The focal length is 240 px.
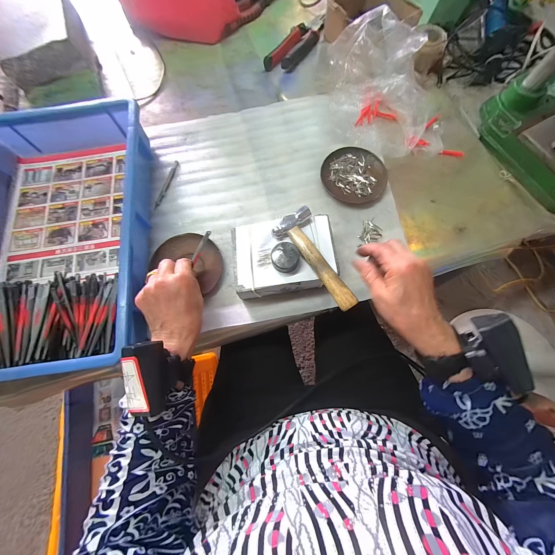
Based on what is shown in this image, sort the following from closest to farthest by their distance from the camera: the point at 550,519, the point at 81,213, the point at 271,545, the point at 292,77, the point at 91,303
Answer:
the point at 271,545, the point at 550,519, the point at 91,303, the point at 81,213, the point at 292,77

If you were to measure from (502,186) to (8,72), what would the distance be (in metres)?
0.989

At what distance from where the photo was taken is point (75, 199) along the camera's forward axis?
1.419 feet

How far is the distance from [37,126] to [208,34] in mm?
408

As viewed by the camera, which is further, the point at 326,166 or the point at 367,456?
the point at 326,166

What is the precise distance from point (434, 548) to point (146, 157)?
0.578 m

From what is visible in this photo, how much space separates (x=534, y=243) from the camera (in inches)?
38.18

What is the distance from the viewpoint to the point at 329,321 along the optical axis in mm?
457

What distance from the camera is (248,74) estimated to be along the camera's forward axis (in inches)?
20.29

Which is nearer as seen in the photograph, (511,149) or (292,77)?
(511,149)

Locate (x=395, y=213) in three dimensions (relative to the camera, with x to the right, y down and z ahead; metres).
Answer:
(0.208, -0.112, 0.413)

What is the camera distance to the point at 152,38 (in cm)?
54.7

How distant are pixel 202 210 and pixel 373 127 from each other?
0.370 metres

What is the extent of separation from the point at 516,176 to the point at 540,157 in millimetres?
42

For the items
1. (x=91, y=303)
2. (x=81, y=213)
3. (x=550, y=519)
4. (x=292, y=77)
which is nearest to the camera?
(x=550, y=519)

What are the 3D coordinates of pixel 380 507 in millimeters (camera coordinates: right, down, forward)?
(81, 181, 185)

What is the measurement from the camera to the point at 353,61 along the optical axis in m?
0.404

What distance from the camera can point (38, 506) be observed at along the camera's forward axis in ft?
2.608

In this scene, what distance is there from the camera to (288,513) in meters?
0.198

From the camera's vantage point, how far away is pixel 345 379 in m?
0.409

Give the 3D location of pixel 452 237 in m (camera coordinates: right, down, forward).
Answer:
(0.294, -0.067, 0.396)

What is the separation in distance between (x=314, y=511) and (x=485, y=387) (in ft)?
0.664

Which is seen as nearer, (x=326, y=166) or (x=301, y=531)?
(x=301, y=531)
